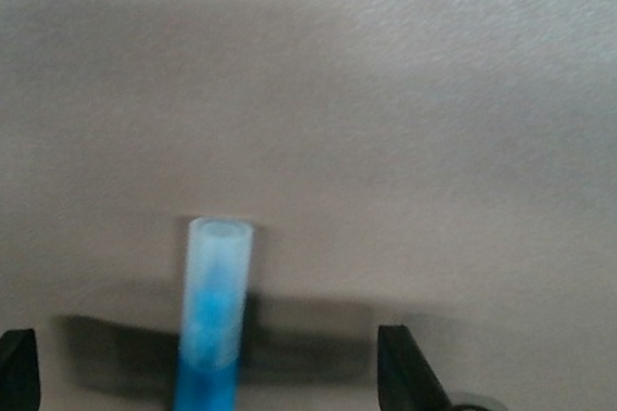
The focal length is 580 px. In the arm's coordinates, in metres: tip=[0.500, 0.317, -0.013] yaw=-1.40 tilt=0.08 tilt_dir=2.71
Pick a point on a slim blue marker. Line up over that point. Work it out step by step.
Slim blue marker: pixel (210, 365)
Where the gripper would land: (208, 337)
Error right in the picture: about 0.003 m
Error up in the picture: about 0.008 m (measured in the arm's xy plane; from this camera angle, the point appears below the landing spot)
Picture right, in the arm's axes = (cos(yaw), sin(yaw)) = (cos(-1.40), sin(-1.40)) = (0.170, -0.985)
Picture up, in the arm's axes = (-sin(yaw), cos(yaw)) = (0.985, 0.170)
Move = error right * picture right + error up * picture up = 0.003 * (0.170, -0.985) + 0.008 * (0.985, 0.170) = (0.008, -0.002) m
Goal = tip + move = (0.500, 0.317) + (0.008, -0.002) = (0.508, 0.315) m
Length of the move = sqrt(0.008^2 + (-0.002)^2) = 0.008 m
Lined up before the move (within 0.02 m)? 0.008 < 0.02, so yes
